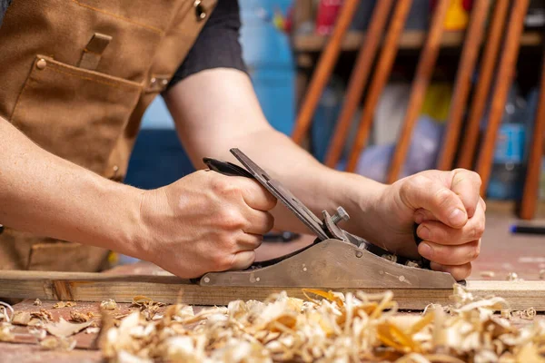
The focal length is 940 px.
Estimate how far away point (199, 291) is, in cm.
87.5
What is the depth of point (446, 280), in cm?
84.7
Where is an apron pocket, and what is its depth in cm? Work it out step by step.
Pixel: (74, 111)
Edges: (19, 95), (124, 126)
Size in pixels = √((124 − 19)² + (126 − 95)²) = 109 px
Actual size ≈ 11.8 cm
Depth = focal length × actual size / size in pixels = 940 × 11.8 / 109 = 101.8 cm
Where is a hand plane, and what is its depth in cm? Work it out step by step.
Pixel: (323, 252)
Edges: (203, 160), (450, 287)
Size in pixels = √((450 − 203)² + (287 − 160)²) = 278 px
Actual size ≈ 25.2 cm
Depth = focal length × actual size / size in pixels = 940 × 25.2 / 278 = 85.2 cm
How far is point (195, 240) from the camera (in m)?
0.846
